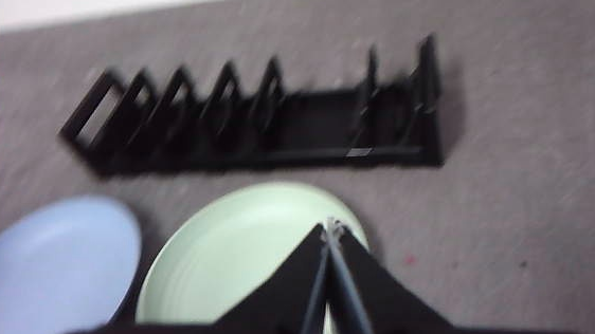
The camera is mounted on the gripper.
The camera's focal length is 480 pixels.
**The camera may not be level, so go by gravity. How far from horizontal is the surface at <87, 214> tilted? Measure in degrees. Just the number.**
40

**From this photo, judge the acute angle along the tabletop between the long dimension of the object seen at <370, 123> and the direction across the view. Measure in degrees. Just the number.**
13

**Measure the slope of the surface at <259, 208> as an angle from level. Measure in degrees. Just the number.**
40

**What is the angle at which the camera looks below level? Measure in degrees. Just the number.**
46

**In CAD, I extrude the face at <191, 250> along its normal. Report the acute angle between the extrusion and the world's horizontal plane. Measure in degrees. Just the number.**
89

